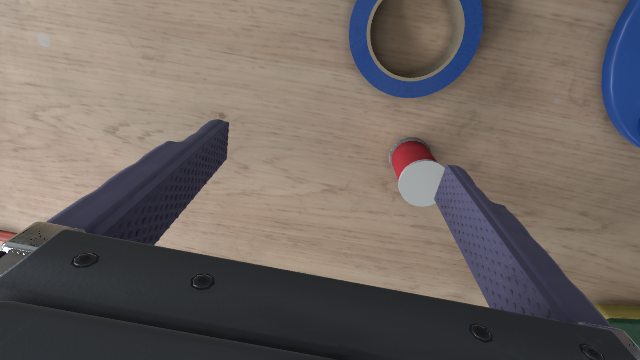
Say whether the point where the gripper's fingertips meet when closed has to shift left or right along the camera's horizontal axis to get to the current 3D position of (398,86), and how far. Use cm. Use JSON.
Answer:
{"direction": "right", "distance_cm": 6.3}

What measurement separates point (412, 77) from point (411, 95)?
0.016m

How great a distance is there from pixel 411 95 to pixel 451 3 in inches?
3.22

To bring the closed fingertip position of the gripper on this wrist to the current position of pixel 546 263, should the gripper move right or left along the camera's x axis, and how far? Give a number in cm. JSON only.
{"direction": "right", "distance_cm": 7.1}

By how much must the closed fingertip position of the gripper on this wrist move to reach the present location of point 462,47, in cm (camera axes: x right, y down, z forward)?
(11.4, -10.3, 9.1)

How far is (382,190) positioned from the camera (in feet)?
1.262

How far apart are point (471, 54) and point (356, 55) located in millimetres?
99

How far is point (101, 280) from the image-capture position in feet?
0.218

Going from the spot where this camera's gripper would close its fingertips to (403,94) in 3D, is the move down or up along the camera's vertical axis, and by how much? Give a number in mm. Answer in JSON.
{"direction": "up", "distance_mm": 67}

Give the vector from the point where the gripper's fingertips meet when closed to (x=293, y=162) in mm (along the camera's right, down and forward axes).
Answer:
(-38, -8, 169)

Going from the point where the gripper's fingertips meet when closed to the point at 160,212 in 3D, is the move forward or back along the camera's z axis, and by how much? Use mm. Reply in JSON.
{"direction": "back", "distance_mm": 78}

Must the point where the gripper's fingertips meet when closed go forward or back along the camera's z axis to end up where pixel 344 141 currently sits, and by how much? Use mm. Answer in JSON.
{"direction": "forward", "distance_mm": 157}

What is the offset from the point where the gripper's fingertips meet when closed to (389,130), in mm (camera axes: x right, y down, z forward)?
(63, -40, 149)

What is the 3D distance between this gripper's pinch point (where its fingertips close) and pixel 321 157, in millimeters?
166

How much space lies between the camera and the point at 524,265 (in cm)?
12.0

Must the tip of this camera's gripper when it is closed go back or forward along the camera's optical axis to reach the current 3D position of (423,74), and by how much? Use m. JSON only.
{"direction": "forward", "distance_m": 0.108}

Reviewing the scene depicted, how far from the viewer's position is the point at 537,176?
36.8 centimetres

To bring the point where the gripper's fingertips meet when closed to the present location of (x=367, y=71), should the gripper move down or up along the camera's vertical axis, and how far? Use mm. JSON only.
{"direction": "up", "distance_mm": 86}

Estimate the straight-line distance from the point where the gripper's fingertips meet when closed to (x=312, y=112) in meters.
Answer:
0.158

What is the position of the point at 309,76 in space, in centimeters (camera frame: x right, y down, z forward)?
(-1.0, -10.2, 34.0)
